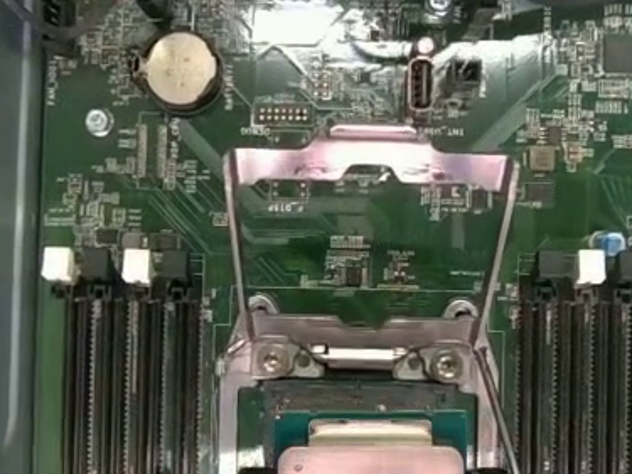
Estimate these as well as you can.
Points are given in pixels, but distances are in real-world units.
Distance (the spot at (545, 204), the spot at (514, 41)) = 5 cm
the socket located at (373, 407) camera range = 16 cm
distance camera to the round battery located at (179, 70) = 18 cm
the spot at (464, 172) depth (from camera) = 14 cm
